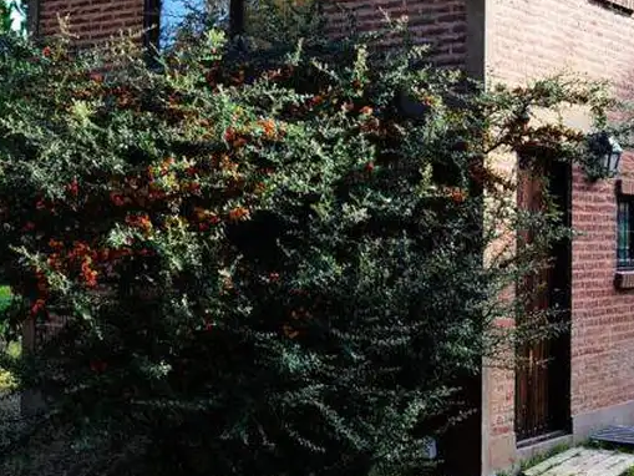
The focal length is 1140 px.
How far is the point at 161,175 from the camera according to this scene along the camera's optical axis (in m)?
5.79

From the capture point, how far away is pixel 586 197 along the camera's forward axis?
30.0 feet

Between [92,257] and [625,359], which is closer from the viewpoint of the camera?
[92,257]

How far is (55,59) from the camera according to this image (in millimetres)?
7011

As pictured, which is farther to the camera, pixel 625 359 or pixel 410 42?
pixel 625 359

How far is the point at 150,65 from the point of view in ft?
29.1

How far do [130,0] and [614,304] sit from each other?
4.75 m

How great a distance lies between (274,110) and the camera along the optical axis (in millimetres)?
6465

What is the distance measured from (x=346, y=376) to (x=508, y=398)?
7.80ft

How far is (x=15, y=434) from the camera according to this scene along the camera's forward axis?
250 inches

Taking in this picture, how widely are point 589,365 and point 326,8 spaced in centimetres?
352

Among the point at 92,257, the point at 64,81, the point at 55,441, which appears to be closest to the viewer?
the point at 92,257

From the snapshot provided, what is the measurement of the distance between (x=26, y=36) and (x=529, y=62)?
11.8ft

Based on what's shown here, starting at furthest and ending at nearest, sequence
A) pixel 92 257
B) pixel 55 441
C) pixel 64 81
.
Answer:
1. pixel 55 441
2. pixel 64 81
3. pixel 92 257

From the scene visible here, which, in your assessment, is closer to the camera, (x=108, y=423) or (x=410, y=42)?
(x=108, y=423)

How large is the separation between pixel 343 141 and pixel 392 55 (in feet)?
4.49

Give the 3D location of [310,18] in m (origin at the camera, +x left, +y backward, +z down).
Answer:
(0.04, -8.01, -1.55)

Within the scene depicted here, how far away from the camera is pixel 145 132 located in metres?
6.09

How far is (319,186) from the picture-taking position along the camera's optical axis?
620cm

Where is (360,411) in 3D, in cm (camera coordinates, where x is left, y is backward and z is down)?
(-23, -623, 94)

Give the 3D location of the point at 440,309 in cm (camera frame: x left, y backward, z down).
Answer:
(-69, -645, 40)

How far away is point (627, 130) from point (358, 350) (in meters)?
2.79

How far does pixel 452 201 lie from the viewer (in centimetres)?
685
